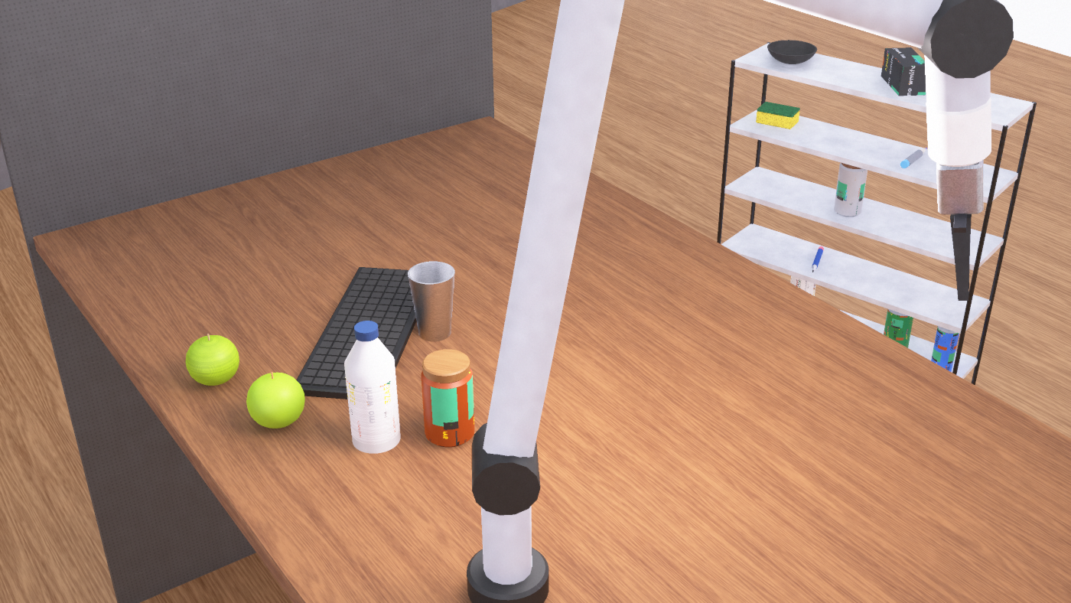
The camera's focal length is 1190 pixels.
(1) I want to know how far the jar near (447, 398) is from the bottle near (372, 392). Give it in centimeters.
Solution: 10cm
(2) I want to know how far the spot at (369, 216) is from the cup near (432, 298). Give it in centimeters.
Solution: 47cm
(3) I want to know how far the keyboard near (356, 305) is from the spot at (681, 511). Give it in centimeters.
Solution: 66cm
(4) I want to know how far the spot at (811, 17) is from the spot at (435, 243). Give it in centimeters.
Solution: 457cm
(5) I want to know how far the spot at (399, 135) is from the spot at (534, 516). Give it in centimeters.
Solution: 122cm
